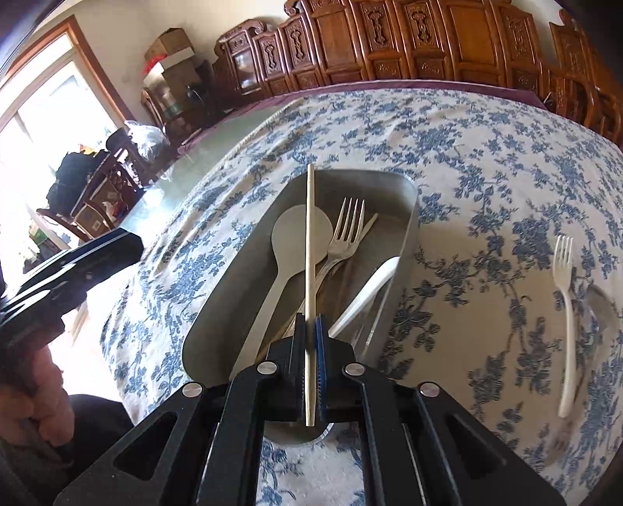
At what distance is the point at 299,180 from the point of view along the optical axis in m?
0.22

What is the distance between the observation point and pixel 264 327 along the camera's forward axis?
0.18 m

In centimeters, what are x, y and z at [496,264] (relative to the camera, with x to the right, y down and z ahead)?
(15.8, 0.2, 15.9)

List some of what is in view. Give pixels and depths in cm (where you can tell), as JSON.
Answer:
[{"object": "metal fork", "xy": [346, 230], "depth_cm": 21.2}, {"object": "white plastic fork", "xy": [570, 337]}, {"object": "pale chopstick", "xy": [310, 241], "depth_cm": 15.8}, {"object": "white utensil", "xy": [370, 288]}, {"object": "beige spoon", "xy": [288, 241], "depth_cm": 22.0}, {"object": "clear spoon", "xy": [600, 307]}]

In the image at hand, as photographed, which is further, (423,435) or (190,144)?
(190,144)

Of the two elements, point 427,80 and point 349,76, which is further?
point 349,76

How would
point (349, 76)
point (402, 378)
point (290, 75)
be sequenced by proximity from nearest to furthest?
point (402, 378) → point (349, 76) → point (290, 75)

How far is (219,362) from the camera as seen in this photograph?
0.577ft

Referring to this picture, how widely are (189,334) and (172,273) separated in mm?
185

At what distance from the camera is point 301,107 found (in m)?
0.54

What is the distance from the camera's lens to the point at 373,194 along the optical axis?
20.8 cm

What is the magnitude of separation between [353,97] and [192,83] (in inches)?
60.22

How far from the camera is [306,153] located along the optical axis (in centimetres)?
35.6

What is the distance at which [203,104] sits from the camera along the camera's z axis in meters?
1.35

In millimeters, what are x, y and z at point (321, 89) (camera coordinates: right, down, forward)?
(58, -930, 1041)

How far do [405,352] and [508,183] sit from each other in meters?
0.23

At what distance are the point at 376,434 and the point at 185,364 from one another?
0.473ft

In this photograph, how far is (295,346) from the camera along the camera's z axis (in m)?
0.10
